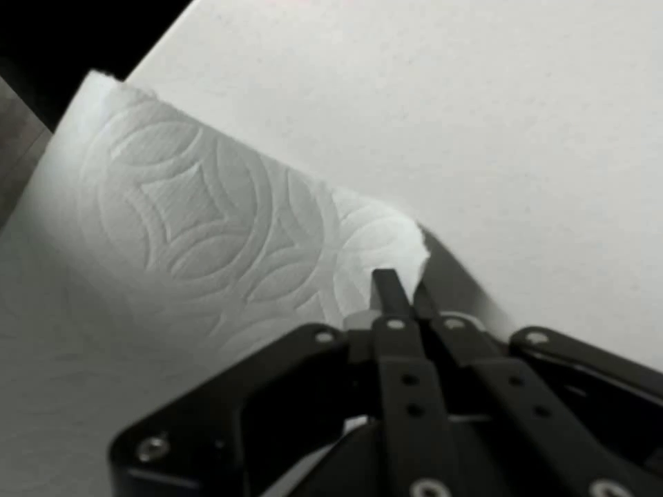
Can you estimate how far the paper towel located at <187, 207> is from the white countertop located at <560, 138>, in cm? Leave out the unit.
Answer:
12.4
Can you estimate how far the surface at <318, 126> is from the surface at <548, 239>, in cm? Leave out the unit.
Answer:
8.4
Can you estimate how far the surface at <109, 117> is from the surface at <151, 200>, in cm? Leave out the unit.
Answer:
3.3
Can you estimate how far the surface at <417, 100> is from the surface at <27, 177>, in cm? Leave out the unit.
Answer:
126.1
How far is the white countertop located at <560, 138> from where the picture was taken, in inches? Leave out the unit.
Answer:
6.4
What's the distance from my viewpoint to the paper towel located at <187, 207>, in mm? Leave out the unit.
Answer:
176
